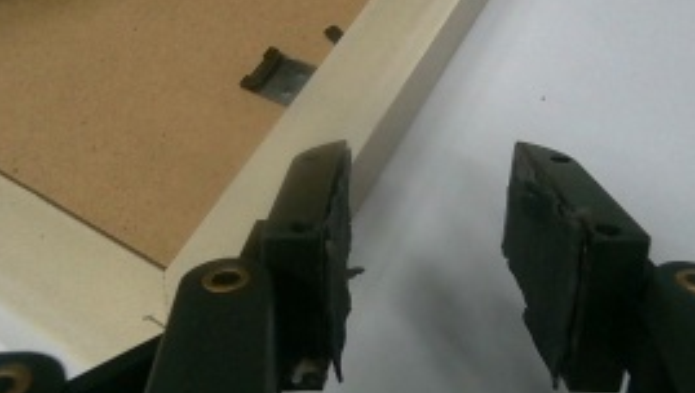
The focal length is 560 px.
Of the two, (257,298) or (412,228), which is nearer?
(257,298)

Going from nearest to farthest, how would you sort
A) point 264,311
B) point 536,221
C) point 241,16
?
point 264,311 < point 536,221 < point 241,16

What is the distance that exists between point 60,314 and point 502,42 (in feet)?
0.433

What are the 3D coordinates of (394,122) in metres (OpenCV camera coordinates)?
(0.011, -0.017, 0.129)

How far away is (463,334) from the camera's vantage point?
0.411ft

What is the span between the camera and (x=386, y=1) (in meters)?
0.143

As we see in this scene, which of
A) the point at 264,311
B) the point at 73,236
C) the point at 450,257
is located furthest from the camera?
the point at 450,257

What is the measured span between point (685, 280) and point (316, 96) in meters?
0.082

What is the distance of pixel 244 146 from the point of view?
12.9 cm

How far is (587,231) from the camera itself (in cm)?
7.0

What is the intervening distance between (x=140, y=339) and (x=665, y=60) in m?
0.149

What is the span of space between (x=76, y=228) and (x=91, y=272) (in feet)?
0.041

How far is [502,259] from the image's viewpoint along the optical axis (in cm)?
13.2

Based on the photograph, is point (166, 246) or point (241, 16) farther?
point (241, 16)

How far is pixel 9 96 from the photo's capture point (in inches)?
6.18

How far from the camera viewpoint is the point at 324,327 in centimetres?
7.3

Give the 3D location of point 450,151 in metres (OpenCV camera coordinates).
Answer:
(0.028, -0.012, 0.148)

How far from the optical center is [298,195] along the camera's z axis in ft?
0.266

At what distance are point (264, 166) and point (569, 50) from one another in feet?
0.325

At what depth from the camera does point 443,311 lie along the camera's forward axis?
0.421 ft

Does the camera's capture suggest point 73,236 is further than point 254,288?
Yes

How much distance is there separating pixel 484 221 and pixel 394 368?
4.1cm

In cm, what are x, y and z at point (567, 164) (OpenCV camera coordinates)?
(3.6, -0.5, 8.9)
